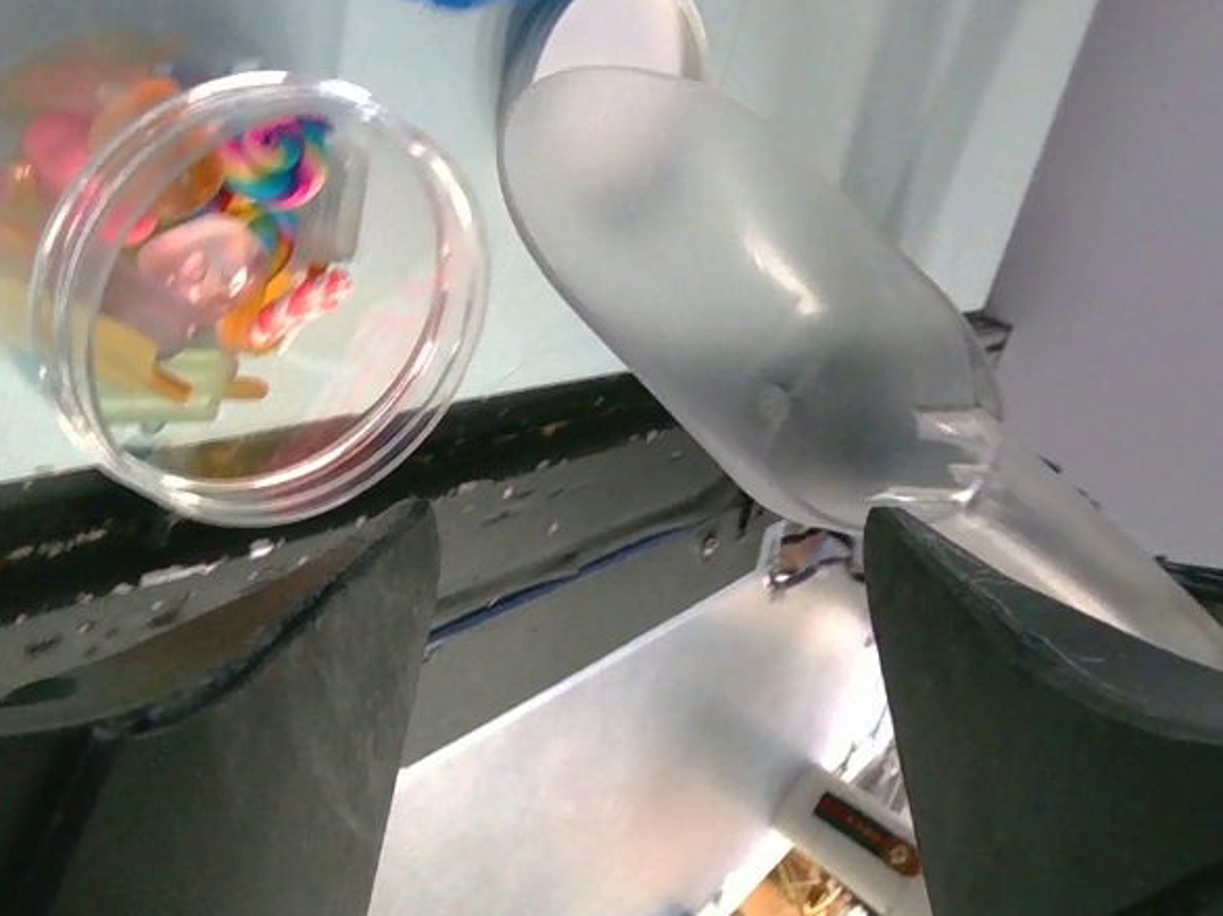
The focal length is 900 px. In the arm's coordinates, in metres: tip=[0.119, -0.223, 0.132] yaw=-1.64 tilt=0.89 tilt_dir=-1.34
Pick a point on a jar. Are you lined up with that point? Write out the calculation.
Jar: pixel (203, 226)
Spot straight below the gripper: (301, 316)
Error right in the picture: about -0.019 m
Error up in the picture: about 0.033 m
Picture right, in the arm's axes = (cos(yaw), sin(yaw)) = (cos(-1.64), sin(-1.64)) = (-0.069, -0.998)
Picture up, in the arm's axes = (-sin(yaw), cos(yaw)) = (0.998, -0.069)
Move = error right * picture right + error up * picture up = -0.019 * (-0.069, -0.998) + 0.033 * (0.998, -0.069) = (0.034, 0.017) m
Goal = tip + move = (0.119, -0.223) + (0.034, 0.017) = (0.153, -0.206) m
Distance to move = sqrt(0.034^2 + 0.017^2) = 0.038 m
Lined up (within 0.02 m)? 0.038 >= 0.02, so no
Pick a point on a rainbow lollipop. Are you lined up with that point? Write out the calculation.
Rainbow lollipop: pixel (276, 170)
Spot straight below the gripper: (301, 316)
Error right in the picture: about -0.002 m
Error up in the picture: about 0.037 m
Picture right, in the arm's axes = (cos(yaw), sin(yaw)) = (cos(-1.64), sin(-1.64)) = (-0.069, -0.998)
Picture up, in the arm's axes = (-sin(yaw), cos(yaw)) = (0.998, -0.069)
Move = error right * picture right + error up * picture up = -0.002 * (-0.069, -0.998) + 0.037 * (0.998, -0.069) = (0.037, -0.001) m
Goal = tip + move = (0.119, -0.223) + (0.037, -0.001) = (0.156, -0.224) m
Distance to move = sqrt(0.037^2 + (-0.001)^2) = 0.037 m
Lined up (within 0.02 m)? 0.037 >= 0.02, so no
